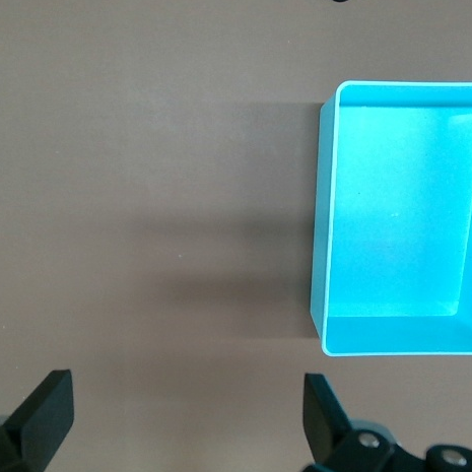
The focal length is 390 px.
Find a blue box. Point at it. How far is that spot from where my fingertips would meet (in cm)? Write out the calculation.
Where the fingertips would meet: pixel (191, 383), depth ≈ 16.4 cm
Blue box: pixel (428, 172), depth ≈ 53.5 cm
Forward = object depth − fingertip depth = 53.5 − 16.4 = 37.1 cm
Right of the fingertips ≈ 30.0 cm
Down from the fingertips ≈ -15.3 cm
Straight-line distance = √(forward² + right² + down²) = √(37.1² + 30.0² + (-15.3)²) = 50.1 cm
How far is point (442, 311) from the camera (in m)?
0.574
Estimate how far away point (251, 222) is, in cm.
54.8
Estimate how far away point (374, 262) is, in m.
0.560
